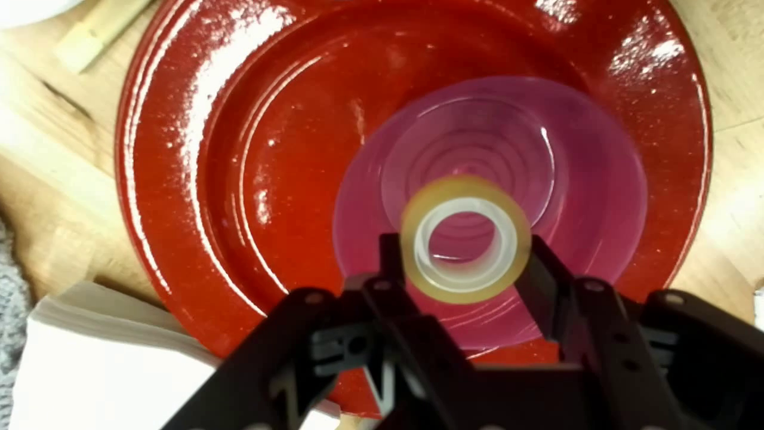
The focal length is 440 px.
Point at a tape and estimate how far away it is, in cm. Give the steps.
Pixel: (457, 282)
Edges: (400, 239), (530, 239)
Size in the image = 530 - 400 = 130 px
True size ~ 4.6 cm
Distance from the camera = focal length * true size / size in the image = 440 * 4.6 / 130 = 15.6 cm
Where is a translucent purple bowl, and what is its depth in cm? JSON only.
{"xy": [513, 130], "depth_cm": 18.9}
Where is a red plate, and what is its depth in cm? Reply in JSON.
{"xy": [269, 79], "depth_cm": 18.5}
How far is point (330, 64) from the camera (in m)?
0.18
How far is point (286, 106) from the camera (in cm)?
19.3
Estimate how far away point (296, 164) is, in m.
0.21
